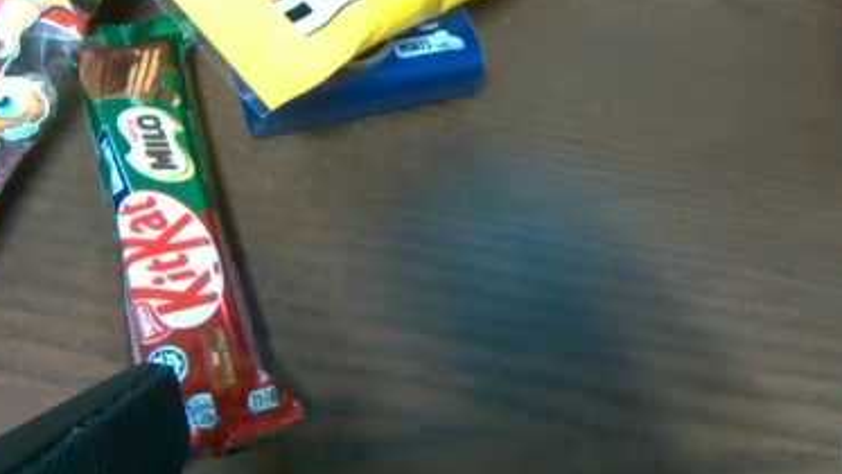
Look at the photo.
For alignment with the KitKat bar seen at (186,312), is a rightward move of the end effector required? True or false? false
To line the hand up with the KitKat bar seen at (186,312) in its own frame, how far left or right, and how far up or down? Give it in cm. Left: 8.0 cm, down: 4.3 cm.
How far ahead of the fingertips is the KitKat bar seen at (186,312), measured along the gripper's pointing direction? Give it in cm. 7.1 cm.
